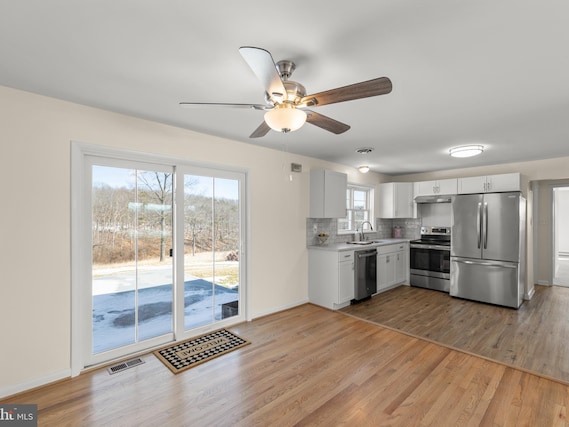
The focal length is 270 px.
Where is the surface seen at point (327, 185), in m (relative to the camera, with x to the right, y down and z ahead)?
(0.71, -0.46, 4.48)

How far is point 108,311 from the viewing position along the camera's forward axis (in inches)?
109

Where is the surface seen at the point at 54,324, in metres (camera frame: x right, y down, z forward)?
(-1.99, 0.96, 2.38)

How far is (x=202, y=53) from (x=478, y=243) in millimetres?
5001

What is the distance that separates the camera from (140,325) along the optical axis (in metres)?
2.95

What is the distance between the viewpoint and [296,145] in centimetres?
385

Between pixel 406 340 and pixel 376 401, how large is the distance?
49.8 inches

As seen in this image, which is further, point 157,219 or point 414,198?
point 414,198

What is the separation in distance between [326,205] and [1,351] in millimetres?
3912

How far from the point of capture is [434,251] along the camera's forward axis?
5328mm

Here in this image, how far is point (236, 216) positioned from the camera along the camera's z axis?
3722 millimetres

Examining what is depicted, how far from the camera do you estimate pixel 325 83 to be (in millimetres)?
2019

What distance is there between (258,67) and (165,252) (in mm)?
2415

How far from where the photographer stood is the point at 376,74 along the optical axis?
190cm

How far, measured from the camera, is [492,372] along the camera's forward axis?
250 centimetres

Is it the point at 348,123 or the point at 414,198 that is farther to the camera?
the point at 414,198

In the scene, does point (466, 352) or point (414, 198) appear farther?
point (414, 198)

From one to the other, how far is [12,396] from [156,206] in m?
1.90

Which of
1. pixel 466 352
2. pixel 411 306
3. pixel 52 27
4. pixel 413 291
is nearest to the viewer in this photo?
pixel 52 27

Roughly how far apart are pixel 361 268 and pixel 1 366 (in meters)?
4.23

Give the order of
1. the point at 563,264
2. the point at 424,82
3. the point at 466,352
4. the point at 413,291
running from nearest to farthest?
the point at 424,82
the point at 466,352
the point at 413,291
the point at 563,264

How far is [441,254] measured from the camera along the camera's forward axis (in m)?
5.21

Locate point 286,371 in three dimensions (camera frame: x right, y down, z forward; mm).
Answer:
(20, 1474, 2540)
